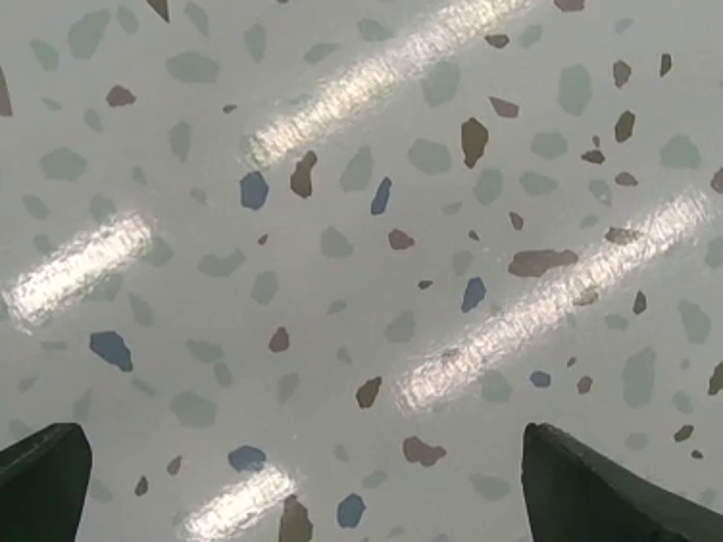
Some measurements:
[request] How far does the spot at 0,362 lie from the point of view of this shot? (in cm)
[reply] The camera is 30.5 centimetres from the spot at 0,362.
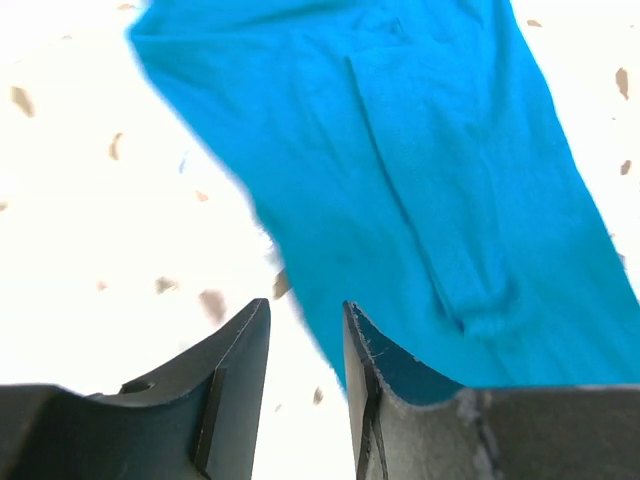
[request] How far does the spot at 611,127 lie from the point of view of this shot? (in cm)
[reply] The camera is 27.0 centimetres from the spot at 611,127.
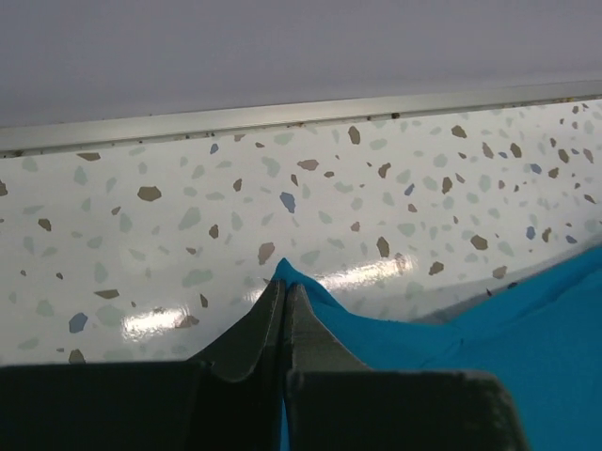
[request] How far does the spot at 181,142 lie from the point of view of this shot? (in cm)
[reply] The camera is 33.5 centimetres from the spot at 181,142.
